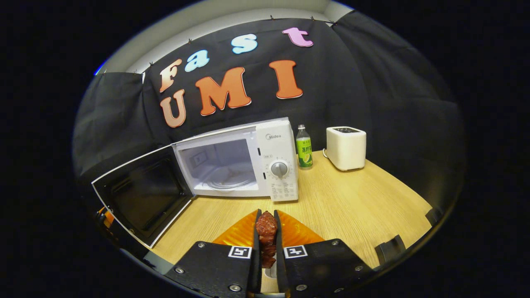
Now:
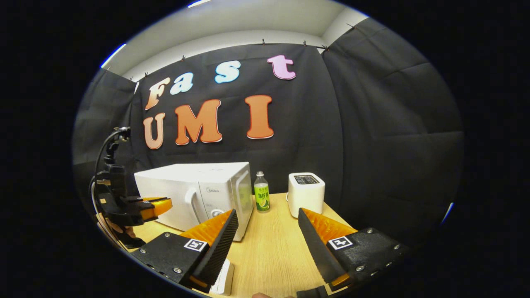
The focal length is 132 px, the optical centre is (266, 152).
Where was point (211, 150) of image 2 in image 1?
[240, 115]
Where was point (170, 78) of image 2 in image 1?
[181, 59]
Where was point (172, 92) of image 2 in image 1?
[187, 69]
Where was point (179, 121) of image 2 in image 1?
[202, 93]
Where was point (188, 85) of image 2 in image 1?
[204, 60]
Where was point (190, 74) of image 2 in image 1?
[204, 51]
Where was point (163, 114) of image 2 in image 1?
[182, 90]
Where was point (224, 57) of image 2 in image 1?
[236, 32]
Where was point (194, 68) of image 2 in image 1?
[206, 46]
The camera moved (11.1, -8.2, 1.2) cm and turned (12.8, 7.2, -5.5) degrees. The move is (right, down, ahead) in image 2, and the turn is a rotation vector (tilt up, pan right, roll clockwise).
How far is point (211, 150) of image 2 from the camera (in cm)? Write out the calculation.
Match in image 1: (240, 115)
Lens distortion: too large to triangulate
Depth ≈ 76.9 cm
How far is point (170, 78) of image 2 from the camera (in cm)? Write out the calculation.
Match in image 1: (181, 59)
Lens distortion: too large to triangulate
Depth ≈ 72.0 cm
